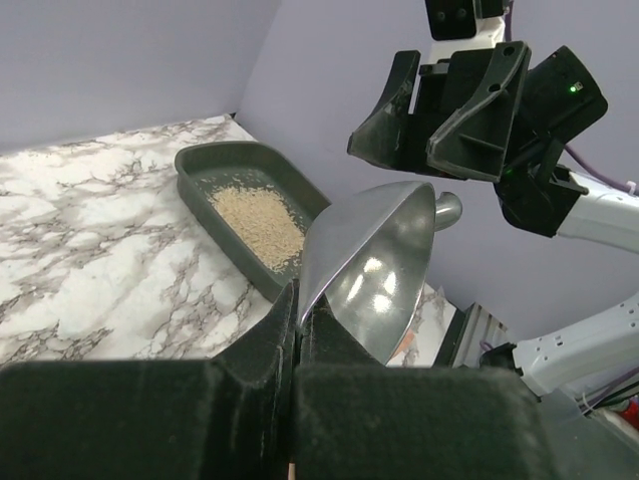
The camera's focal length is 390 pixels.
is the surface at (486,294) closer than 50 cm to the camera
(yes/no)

no

